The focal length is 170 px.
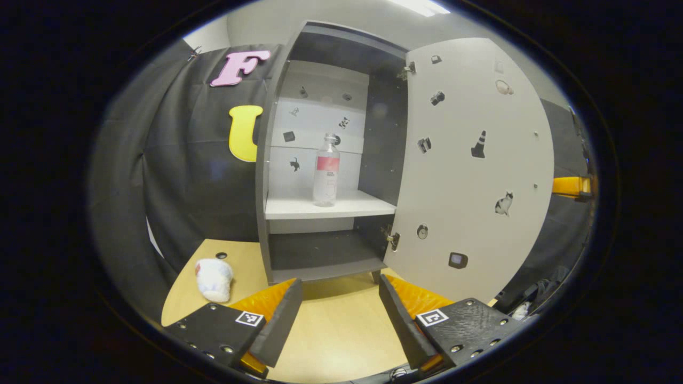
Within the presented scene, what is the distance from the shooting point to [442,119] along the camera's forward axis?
0.292m

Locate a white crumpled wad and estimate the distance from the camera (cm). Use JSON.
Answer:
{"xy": [213, 278], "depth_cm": 34.7}

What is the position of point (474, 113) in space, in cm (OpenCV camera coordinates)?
(25.3, -18.0, 21.4)

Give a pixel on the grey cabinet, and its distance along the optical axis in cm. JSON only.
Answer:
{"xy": [320, 250], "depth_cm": 55.0}

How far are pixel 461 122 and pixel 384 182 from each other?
33.4cm

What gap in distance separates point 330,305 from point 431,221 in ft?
1.393

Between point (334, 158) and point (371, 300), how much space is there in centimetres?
52.7

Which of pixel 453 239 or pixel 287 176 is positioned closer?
pixel 453 239

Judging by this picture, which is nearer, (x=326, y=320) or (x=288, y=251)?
(x=326, y=320)

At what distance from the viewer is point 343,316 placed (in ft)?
1.311

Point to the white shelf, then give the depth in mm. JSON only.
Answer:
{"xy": [320, 212], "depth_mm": 382}

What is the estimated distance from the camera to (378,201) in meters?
0.529

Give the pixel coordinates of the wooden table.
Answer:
(331,336)

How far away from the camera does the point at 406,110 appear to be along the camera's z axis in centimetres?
41.6

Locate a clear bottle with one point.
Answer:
[326,170]

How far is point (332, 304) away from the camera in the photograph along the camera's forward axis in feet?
1.484

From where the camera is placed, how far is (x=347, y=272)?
445 mm

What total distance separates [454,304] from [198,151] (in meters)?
0.924

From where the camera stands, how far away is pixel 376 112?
22.23 inches

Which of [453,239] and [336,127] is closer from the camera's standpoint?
[453,239]

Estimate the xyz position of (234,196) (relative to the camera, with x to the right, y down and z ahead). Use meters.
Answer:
(-0.496, 0.002, 0.677)

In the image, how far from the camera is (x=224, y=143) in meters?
0.597
